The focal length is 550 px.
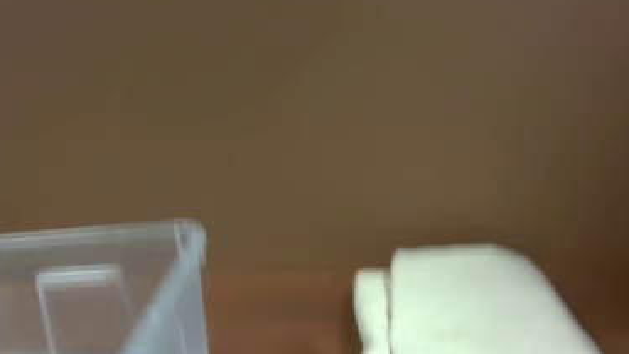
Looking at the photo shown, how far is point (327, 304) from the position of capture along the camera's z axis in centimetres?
58.9

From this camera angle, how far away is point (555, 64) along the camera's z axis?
0.560m

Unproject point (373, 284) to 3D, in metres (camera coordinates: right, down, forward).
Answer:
(0.058, 0.109, 0.561)

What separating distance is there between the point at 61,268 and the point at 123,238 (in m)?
0.075

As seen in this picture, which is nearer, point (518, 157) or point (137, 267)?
point (137, 267)

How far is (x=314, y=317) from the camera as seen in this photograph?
1.860 ft

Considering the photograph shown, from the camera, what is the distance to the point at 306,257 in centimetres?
65.8

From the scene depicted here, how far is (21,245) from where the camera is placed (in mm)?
497

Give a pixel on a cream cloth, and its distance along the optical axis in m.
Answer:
(474,353), 0.427 m

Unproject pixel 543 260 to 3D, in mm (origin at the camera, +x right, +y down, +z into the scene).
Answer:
(249, 93, 629)

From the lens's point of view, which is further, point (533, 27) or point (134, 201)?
point (134, 201)

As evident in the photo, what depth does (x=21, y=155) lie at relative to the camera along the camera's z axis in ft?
2.098

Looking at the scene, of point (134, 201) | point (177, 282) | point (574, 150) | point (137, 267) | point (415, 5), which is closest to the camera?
point (177, 282)

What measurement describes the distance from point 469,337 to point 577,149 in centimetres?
25.3

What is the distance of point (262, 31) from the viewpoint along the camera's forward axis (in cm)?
56.5

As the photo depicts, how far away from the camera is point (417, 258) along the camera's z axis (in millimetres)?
588

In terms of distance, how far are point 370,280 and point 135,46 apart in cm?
35.3

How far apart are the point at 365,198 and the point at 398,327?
187 millimetres
